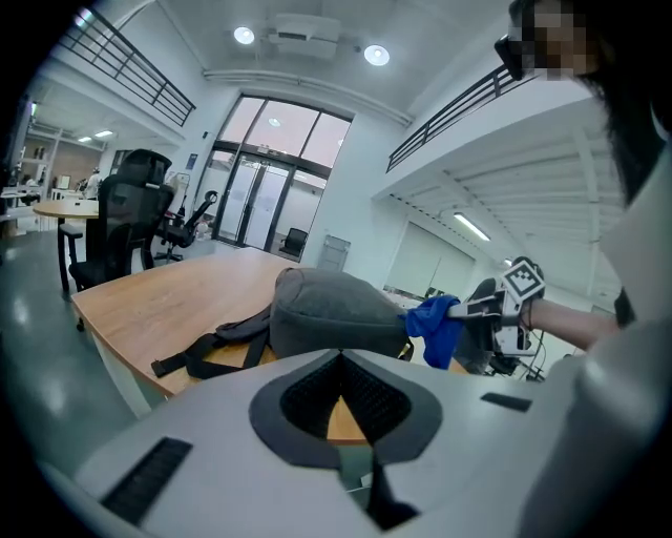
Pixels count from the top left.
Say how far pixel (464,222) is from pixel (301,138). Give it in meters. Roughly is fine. 4.5
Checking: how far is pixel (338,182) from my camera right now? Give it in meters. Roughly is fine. 3.7
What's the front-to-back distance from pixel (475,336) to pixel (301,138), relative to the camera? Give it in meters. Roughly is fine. 3.3
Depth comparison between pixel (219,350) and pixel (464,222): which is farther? pixel (464,222)
